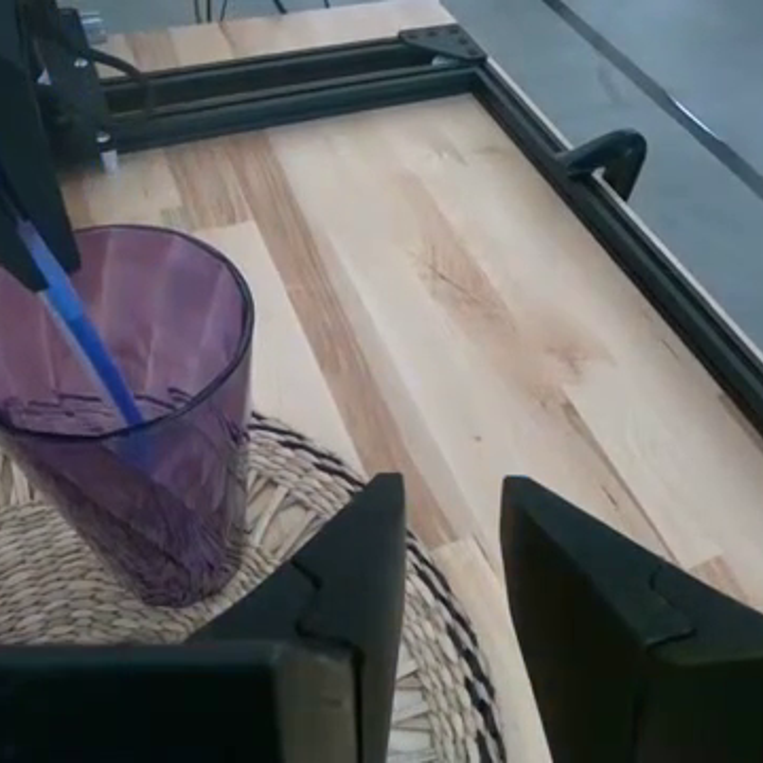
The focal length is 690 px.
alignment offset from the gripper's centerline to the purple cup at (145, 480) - Left 83 millimeters, down 41 millimeters.
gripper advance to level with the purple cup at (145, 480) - 84 millimeters.
